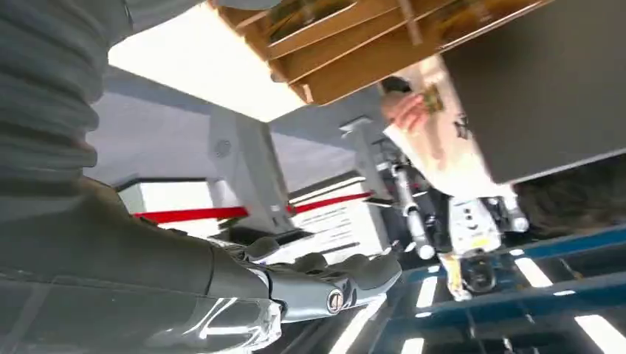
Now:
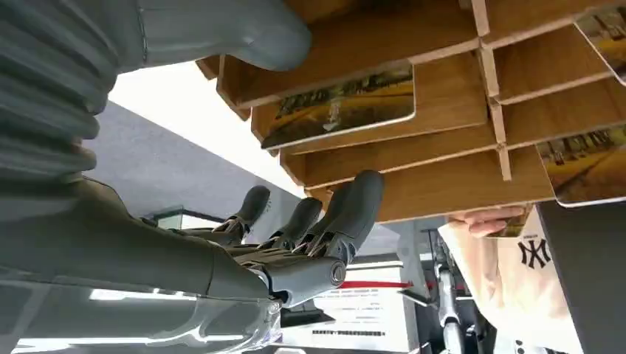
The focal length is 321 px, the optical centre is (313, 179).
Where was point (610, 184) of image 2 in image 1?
[468, 27]
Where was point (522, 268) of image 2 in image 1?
[459, 140]
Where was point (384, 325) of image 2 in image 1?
[357, 236]
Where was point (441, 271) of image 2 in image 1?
[397, 170]
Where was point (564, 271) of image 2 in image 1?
[461, 98]
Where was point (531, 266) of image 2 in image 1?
[466, 138]
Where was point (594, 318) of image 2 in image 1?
[478, 119]
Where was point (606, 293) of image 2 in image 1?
[484, 103]
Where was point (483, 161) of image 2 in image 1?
[403, 36]
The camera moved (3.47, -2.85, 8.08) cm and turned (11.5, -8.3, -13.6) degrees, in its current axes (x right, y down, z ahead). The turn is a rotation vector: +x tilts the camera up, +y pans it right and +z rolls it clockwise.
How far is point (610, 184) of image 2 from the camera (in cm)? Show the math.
In image 1: (468, 27)
Lens distortion: small
Without the rotation = (468, 27) rotated by (-11.5, 8.3, 13.6) degrees = (543, 136)
Shift in x = 543 − 610 = -67 px
Pixels from centre = 543 − 313 = 230 px
Depth = (focal length × move right − pixels from centre × move ahead) ÷ shift = (321 × 3.47 − 230 × 8.08) ÷ (-67) = (1113.87 − 1858.4) ÷ (-67) = -744.53 ÷ (-67) = 11.1 cm
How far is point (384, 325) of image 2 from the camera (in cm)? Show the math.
In image 1: (357, 236)
Lens distortion: small
Without the rotation = (357, 236) rotated by (-11.5, 8.3, 13.6) degrees = (385, 324)
Shift in x = 385 − 384 = 1 px, too small to triangulate
Depth by eye ≈ 717.8 cm
